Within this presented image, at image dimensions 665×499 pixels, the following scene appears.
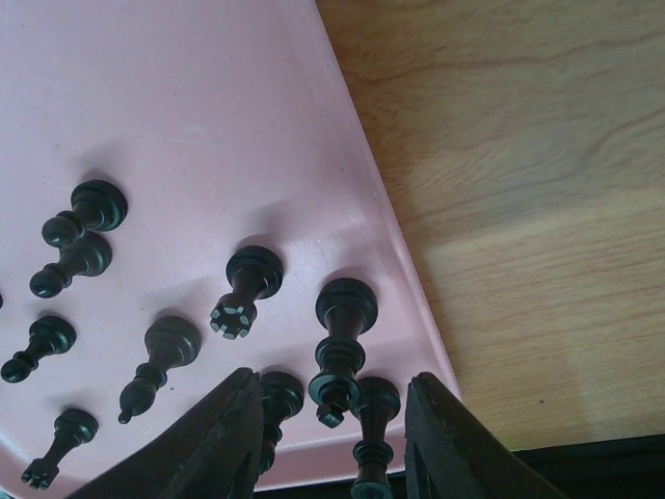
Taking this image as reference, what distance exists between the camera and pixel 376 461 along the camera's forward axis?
12.3 centimetres

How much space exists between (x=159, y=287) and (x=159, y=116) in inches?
2.26

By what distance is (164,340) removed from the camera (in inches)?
5.41

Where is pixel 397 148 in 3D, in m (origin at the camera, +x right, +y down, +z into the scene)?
(0.017, -0.027, 0.108)

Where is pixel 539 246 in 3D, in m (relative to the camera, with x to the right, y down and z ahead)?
(0.060, -0.001, 0.117)

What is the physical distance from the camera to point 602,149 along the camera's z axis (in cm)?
10.3

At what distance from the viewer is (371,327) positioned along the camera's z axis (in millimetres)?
126

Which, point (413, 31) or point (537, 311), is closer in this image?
point (413, 31)

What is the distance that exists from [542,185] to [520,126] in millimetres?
18

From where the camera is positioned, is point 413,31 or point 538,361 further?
point 538,361

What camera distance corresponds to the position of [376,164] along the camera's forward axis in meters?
0.111

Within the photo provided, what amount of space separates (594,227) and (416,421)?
76 millimetres

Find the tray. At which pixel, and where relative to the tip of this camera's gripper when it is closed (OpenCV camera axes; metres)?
(208, 94), offset (-0.033, -0.074, 0.009)

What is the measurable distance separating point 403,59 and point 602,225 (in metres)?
0.071

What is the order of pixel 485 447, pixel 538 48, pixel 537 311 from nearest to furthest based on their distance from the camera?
pixel 485 447 < pixel 538 48 < pixel 537 311

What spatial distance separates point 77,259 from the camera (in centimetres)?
12.3

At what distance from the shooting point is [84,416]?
0.573ft

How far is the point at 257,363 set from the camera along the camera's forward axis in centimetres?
14.9
